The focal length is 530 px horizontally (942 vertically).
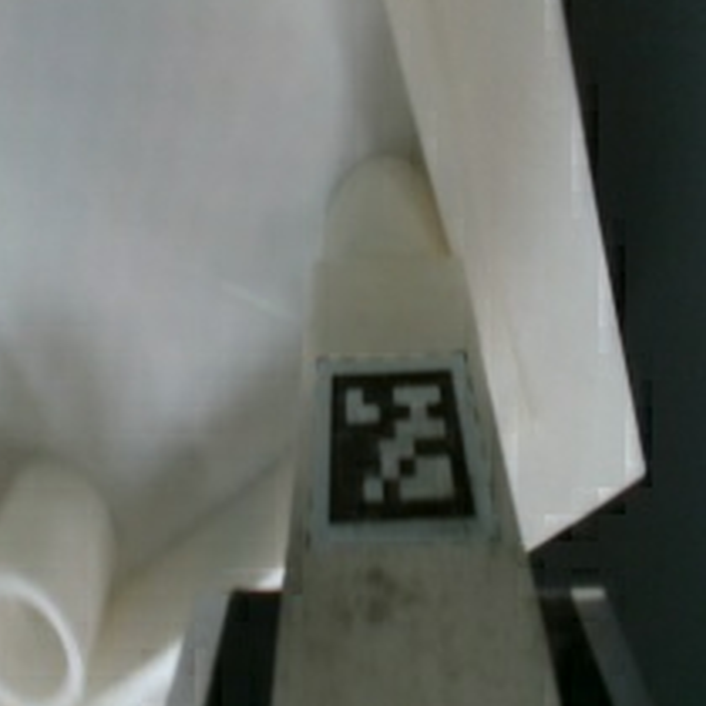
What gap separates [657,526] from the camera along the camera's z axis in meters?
0.163

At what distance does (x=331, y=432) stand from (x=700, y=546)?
0.145 m

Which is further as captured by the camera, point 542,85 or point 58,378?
point 58,378

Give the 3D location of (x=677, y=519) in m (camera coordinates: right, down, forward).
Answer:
(0.099, 0.029, 0.161)

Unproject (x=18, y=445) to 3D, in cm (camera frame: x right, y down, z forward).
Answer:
(-10.3, 1.6, 16.6)

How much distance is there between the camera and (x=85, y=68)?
0.128 metres

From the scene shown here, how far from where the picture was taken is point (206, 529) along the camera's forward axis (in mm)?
164

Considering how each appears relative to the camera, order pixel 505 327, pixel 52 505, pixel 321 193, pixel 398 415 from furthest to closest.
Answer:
pixel 52 505 → pixel 321 193 → pixel 505 327 → pixel 398 415

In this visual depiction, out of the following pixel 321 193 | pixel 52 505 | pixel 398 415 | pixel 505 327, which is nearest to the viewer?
pixel 398 415

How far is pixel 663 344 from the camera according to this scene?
5.61 inches

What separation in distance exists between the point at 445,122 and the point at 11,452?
14.6 cm

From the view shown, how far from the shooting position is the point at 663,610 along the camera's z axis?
6.83 inches

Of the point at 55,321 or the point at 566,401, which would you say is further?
the point at 55,321

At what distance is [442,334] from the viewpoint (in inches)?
3.34

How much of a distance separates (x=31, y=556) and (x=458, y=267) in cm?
12.5

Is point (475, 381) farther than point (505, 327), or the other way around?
point (505, 327)

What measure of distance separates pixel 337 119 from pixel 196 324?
0.052m

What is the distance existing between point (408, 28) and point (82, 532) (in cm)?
12.6

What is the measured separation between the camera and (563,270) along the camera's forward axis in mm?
107

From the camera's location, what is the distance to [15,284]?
0.484ft

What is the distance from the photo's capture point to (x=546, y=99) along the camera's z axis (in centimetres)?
9.6

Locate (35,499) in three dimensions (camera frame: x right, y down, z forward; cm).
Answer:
(-9.2, 2.4, 15.6)

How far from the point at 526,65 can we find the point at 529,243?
20mm
